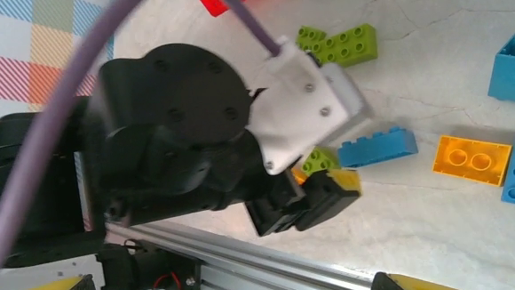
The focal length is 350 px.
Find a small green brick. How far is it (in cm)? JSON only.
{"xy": [350, 48], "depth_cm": 35.2}
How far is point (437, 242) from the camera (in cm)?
30.5
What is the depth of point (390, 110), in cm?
33.9
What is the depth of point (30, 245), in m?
0.173
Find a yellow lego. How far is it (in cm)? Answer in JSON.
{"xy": [471, 159], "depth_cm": 27.1}
